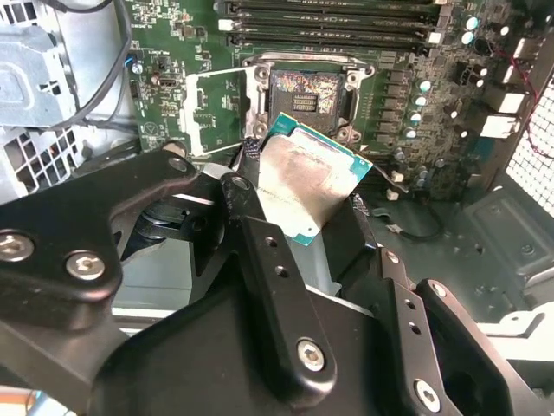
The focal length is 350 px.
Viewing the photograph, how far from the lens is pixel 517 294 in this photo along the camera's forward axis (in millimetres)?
216

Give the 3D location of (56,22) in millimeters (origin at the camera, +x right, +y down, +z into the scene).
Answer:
(-168, -141, 261)

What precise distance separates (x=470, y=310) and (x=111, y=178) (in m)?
0.24

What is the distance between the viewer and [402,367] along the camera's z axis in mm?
70

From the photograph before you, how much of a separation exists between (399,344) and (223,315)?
0.129ft

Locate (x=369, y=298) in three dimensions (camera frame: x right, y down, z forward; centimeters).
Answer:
(2.8, 2.8, 10.3)

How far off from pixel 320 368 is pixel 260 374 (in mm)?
11

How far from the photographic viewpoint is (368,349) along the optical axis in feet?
0.26

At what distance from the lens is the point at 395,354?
7.4 centimetres

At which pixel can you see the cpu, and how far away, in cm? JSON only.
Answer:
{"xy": [304, 185], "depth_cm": 14.5}

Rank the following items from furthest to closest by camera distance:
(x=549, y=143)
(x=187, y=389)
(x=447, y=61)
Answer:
(x=447, y=61) → (x=549, y=143) → (x=187, y=389)

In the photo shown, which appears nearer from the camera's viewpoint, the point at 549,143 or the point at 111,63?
the point at 549,143

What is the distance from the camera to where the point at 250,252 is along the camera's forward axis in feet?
0.27

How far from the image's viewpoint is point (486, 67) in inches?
10.27

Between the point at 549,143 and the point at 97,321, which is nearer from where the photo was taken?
the point at 97,321

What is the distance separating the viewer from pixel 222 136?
0.989 ft

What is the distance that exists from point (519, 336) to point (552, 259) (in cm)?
5.3

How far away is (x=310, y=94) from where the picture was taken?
0.28 meters
